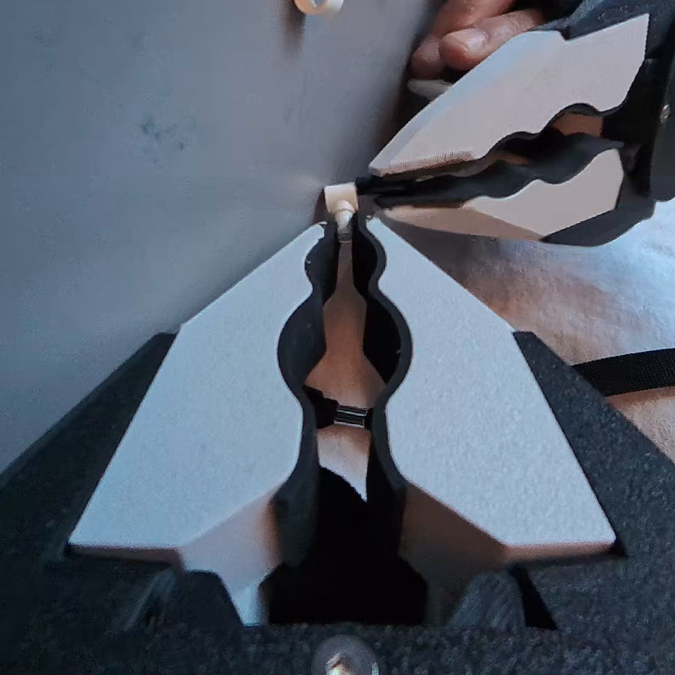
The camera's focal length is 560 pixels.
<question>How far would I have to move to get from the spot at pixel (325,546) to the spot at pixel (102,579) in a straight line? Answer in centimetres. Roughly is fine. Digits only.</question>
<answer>12</answer>
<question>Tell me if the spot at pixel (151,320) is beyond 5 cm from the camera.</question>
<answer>Yes</answer>
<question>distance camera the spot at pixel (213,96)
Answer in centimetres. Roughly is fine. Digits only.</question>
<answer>9</answer>
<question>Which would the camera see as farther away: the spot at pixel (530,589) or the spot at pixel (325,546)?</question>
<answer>spot at pixel (325,546)</answer>
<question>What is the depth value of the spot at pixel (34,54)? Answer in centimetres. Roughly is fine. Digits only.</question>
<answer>6</answer>
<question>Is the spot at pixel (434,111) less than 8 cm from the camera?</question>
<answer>No</answer>
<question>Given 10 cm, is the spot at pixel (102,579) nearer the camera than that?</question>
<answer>Yes</answer>
